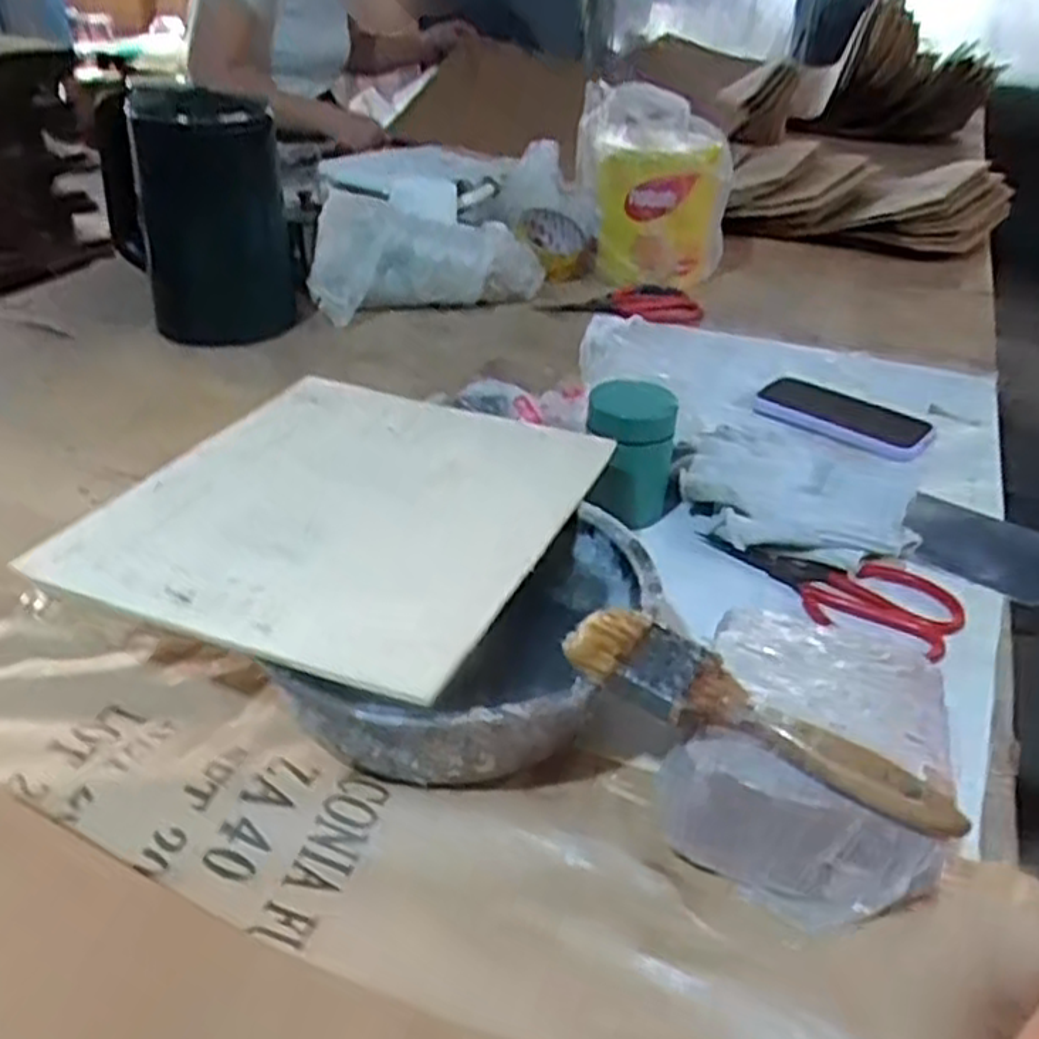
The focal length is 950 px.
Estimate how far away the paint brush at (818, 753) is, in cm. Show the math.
Edges: (576, 627), (968, 831)
True span across the view ~ 18.7 cm
Span in the image = sqrt((968 - 576)**2 + (831 - 627)**2) = 442 px
Depth = focal length * true span / span in the image = 950 * 18.7 / 442 = 40.2 cm
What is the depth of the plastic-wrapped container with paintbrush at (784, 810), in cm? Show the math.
Edges: (804, 620), (804, 926)
True span across the view ~ 14.7 cm
Span in the image = 926 - 620 = 306 px
Depth = focal length * true span / span in the image = 950 * 14.7 / 306 = 45.6 cm
